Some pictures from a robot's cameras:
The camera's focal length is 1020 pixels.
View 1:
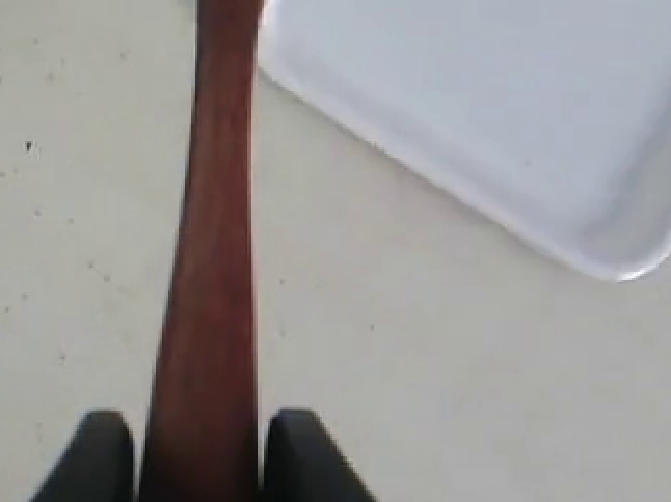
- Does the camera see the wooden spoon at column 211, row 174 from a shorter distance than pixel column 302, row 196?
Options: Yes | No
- Yes
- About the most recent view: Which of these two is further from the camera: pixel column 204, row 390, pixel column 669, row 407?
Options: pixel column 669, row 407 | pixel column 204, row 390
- pixel column 669, row 407
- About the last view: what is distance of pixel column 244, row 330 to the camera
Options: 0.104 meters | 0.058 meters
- 0.104 meters
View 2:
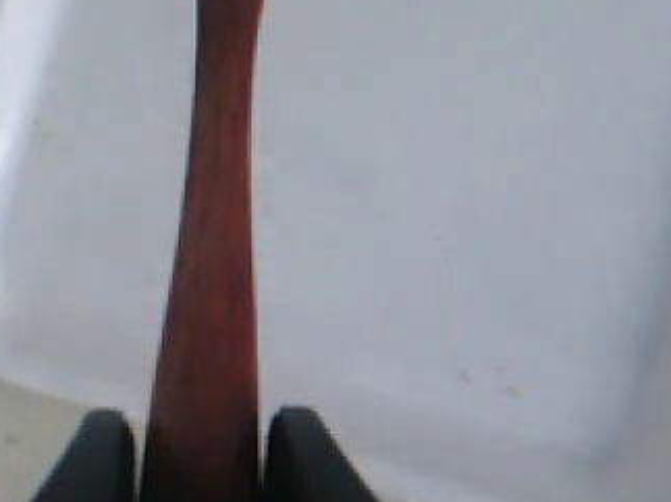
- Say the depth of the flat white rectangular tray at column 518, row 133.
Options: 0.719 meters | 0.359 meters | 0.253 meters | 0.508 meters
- 0.253 meters
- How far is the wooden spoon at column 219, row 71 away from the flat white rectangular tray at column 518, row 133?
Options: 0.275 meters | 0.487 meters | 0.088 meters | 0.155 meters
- 0.155 meters
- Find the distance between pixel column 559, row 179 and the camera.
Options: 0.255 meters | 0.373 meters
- 0.255 meters
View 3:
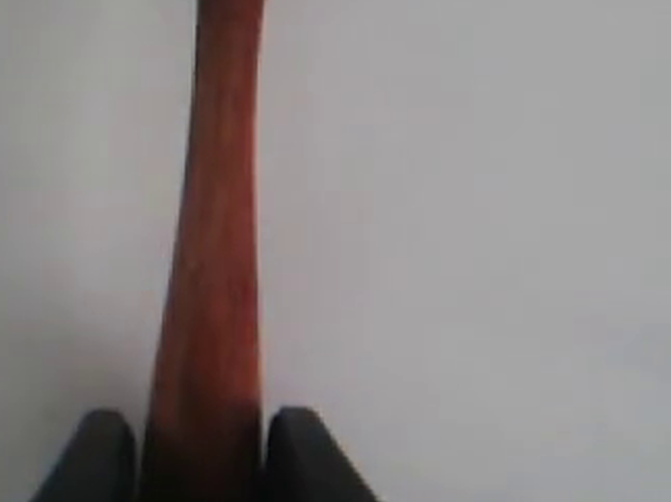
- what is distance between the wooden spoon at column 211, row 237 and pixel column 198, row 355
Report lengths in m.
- 0.012 meters
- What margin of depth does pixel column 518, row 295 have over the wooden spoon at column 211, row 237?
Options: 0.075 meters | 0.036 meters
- 0.036 meters
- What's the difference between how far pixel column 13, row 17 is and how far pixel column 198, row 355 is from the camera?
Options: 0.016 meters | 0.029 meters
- 0.029 meters
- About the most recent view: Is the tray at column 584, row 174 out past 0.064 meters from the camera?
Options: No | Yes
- Yes
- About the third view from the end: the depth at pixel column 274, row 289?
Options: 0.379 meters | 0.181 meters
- 0.379 meters
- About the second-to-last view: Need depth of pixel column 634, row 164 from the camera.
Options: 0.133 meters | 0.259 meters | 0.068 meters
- 0.259 meters
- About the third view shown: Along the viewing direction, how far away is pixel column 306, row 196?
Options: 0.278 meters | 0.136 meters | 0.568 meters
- 0.136 meters
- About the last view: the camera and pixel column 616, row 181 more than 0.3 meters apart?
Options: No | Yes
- No
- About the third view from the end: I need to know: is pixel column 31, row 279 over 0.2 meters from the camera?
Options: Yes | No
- Yes
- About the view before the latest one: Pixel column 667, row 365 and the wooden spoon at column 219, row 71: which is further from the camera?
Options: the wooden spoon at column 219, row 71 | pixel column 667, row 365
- pixel column 667, row 365
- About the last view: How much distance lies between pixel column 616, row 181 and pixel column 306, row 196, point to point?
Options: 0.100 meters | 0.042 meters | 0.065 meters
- 0.042 meters
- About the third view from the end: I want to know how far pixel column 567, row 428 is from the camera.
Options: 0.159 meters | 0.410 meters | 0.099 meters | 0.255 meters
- 0.410 meters
